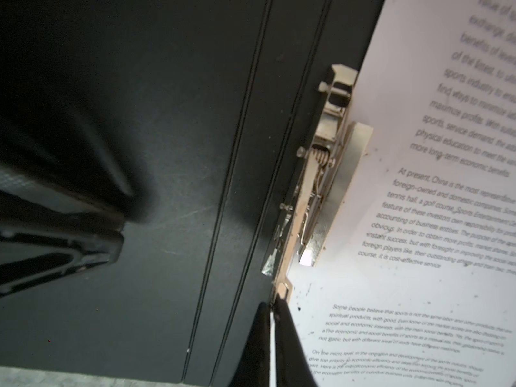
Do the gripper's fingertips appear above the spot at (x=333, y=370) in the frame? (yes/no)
yes
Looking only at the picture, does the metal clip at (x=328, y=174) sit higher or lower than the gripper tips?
higher
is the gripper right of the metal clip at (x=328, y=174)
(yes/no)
no
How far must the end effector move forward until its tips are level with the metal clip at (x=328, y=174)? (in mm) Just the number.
28
